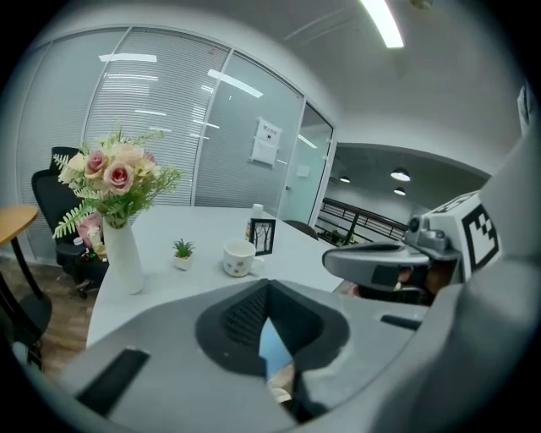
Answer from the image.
Prompt: From where the camera stands, is point (207, 285) or point (370, 265) closer?
Response: point (370, 265)

Prompt: If you stretched a string from point (343, 277) straight to point (370, 265), how long would it be? Use m.
Response: 0.031 m

Prompt: Tell me which of point (279, 145) and point (360, 168) sits nearer to the lens.
Response: point (279, 145)

Prompt: Compute the depth of point (165, 274) in camera coordinates. Use m.
Response: 0.289 m

Prompt: Which sits in front relative to the camera, point (343, 277) or point (196, 181)?
Response: point (343, 277)

